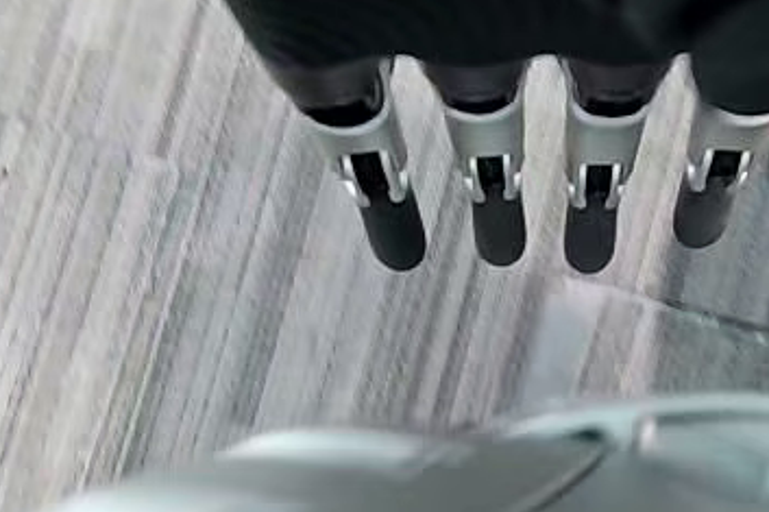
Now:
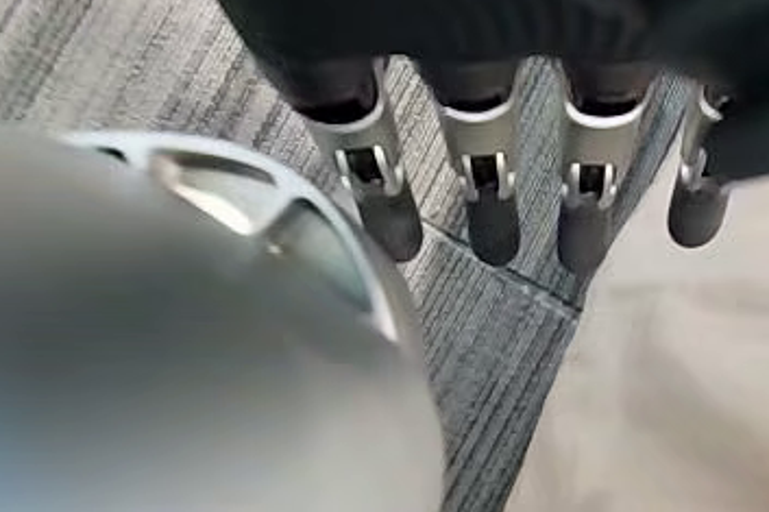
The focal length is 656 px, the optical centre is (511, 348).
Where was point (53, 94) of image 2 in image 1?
[307, 272]
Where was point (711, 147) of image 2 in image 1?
on the gripper
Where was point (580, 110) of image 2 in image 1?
on the gripper
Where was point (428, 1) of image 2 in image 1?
on the gripper
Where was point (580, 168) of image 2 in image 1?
on the gripper
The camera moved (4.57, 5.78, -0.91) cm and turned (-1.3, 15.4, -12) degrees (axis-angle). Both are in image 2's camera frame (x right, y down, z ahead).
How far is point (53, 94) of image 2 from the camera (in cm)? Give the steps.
Same point in image 1: (307, 272)
Lens distortion: small
Without the rotation = (307, 272) rotated by (1.3, -15.4, 12) degrees = (117, 180)
Disparity in y = 180 - 94 = 86 px
Pixels from centre = 180 - 348 = -168 px
Depth = (focal length × move down - pixels from centre × move ahead) / disparity = (656 × 5.78 - (-168) × (-0.91)) / 86 = (3791.68 - 152.88) / 86 = 3638.8 / 86 = 42.3 cm
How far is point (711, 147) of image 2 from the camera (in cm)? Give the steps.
Same point in image 1: it moves with the camera, so can't triangulate
Estimated depth ≈ 6.0 cm
